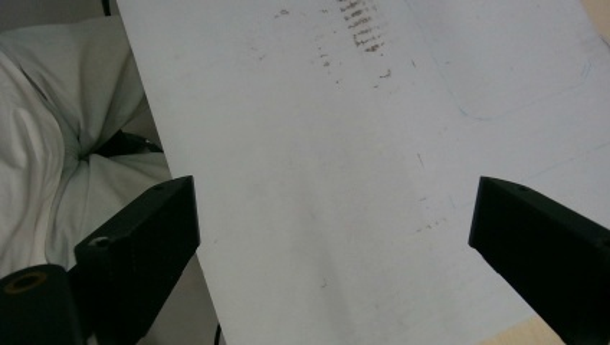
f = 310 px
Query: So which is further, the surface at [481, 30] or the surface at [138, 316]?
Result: The surface at [481, 30]
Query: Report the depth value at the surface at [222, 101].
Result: 314 mm
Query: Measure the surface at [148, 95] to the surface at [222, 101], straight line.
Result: 73 mm
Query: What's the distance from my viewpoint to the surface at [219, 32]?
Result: 327 mm
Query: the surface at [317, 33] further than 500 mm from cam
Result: Nope
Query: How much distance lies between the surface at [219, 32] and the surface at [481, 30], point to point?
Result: 292 mm
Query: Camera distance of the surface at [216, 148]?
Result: 306 mm
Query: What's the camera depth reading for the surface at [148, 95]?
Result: 310 mm
